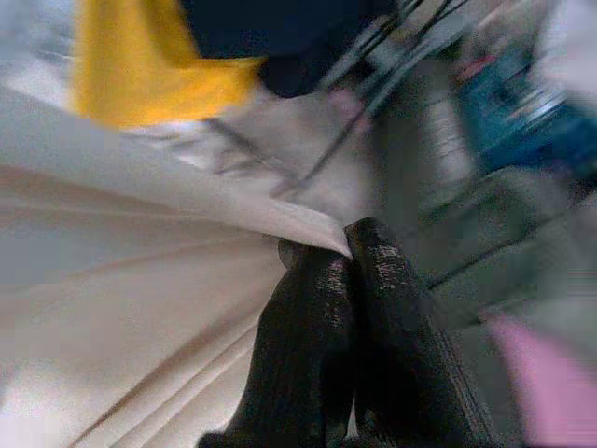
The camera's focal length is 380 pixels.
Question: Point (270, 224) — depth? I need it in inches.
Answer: around 3.1 inches

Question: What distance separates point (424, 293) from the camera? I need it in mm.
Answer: around 65 millimetres

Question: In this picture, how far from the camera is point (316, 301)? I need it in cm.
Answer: around 6.1 centimetres

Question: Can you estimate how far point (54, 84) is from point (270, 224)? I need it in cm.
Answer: around 98.7 centimetres

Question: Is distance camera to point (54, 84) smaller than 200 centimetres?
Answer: yes

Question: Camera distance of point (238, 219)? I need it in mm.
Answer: around 76 millimetres

